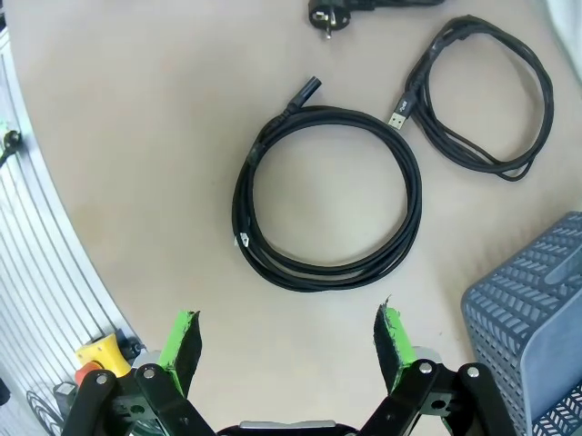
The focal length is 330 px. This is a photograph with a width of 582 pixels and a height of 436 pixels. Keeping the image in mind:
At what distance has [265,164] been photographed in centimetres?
28.4

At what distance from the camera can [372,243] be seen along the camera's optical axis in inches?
11.47

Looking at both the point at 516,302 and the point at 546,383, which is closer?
the point at 516,302

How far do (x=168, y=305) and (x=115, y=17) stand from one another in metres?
0.309

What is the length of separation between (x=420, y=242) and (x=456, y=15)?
0.795ft

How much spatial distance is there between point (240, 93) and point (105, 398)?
26.3cm

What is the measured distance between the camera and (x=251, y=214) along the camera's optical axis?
0.280 meters

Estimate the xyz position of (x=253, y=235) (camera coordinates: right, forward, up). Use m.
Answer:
(-0.035, 0.282, -0.009)

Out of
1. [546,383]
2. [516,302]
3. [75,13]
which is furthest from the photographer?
[546,383]

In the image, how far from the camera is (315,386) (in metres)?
0.312

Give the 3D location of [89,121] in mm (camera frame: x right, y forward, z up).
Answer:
(-206, 278, 105)

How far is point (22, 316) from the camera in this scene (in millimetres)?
439

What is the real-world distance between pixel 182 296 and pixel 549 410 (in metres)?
0.522

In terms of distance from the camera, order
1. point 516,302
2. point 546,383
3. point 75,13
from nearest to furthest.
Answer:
point 516,302 → point 75,13 → point 546,383

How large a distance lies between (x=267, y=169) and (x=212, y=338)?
0.171m

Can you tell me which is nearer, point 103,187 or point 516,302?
point 516,302

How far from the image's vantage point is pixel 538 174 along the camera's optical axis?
28.4cm

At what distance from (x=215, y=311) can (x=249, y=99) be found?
0.650ft

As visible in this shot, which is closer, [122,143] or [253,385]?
[122,143]

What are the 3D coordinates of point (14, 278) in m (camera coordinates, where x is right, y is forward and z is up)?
(-0.497, 0.429, -0.095)

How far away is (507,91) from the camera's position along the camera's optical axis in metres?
0.273

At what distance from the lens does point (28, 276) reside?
0.429 m

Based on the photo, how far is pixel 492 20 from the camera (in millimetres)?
264
